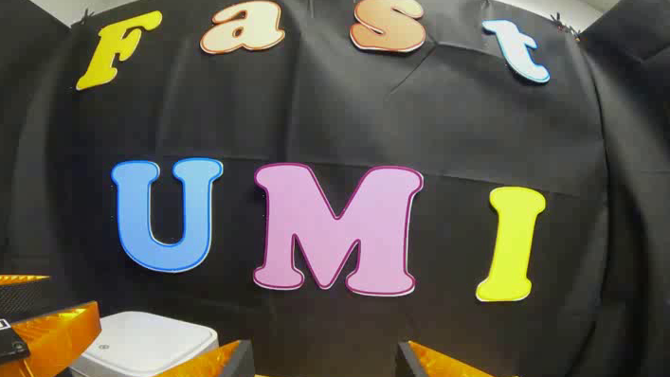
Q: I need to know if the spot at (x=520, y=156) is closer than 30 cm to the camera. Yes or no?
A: no
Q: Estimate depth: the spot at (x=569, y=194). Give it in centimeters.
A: 61
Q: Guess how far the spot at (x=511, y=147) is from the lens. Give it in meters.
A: 0.63
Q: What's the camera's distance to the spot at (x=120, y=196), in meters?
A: 0.63
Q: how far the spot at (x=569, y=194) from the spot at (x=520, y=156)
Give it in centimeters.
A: 19
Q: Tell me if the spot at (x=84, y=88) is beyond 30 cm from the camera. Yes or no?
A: yes
